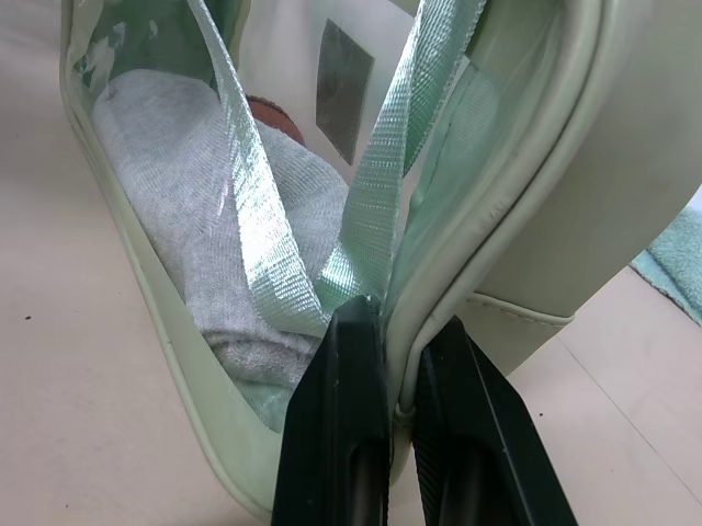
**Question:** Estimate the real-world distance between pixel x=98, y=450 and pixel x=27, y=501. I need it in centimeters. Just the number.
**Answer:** 1.8

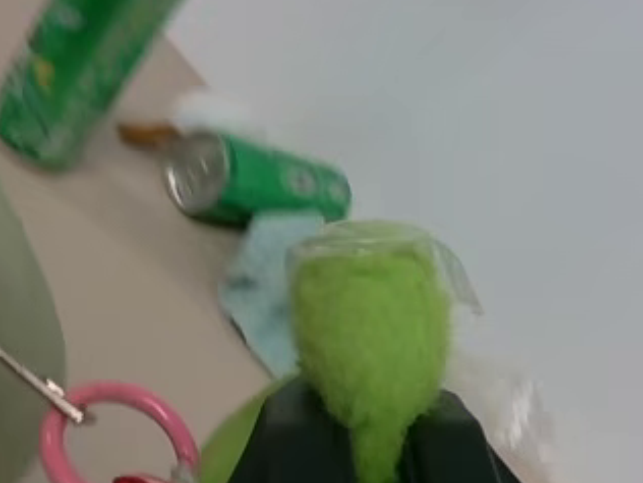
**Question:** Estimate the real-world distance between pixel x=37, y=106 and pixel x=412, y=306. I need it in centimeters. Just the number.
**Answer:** 36.5

